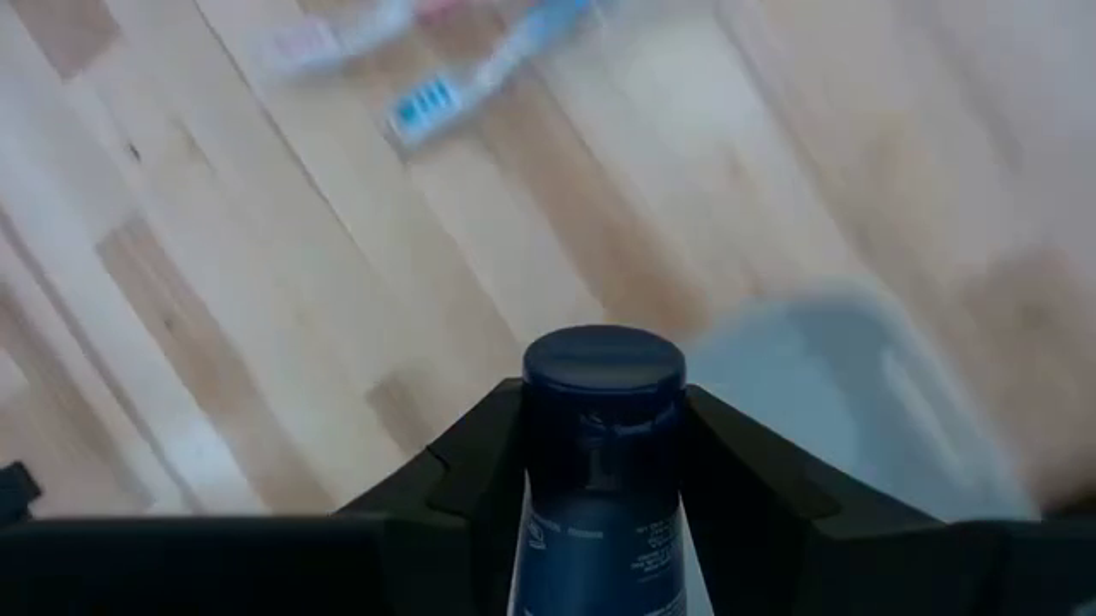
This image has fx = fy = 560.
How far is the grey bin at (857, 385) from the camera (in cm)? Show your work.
True size: about 14.5 cm
Edge pixels: (739, 313), (1017, 482)
Size in pixels = sqrt((1017 - 739)^2 + (482 - 313)^2) = 325 px
Distance = focal length * true size / size in pixels = 560 * 14.5 / 325 = 25.0 cm
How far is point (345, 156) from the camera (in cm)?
27.8
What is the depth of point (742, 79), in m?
0.24
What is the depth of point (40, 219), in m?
0.31
